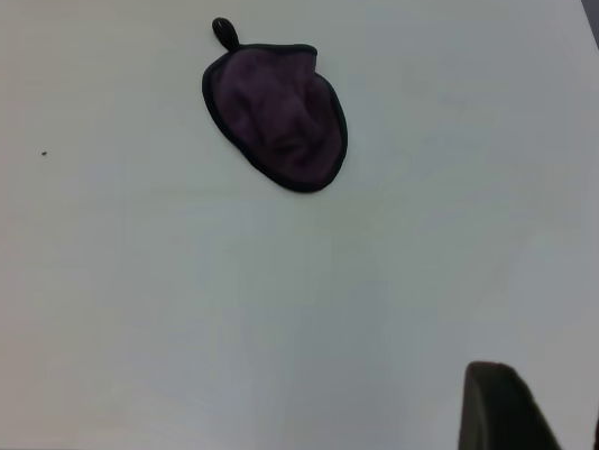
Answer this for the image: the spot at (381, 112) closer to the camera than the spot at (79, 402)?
No
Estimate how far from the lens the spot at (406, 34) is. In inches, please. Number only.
27.3
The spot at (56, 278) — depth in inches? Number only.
20.2
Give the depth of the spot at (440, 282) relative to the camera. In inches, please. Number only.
21.5
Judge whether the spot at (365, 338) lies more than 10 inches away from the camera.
Yes
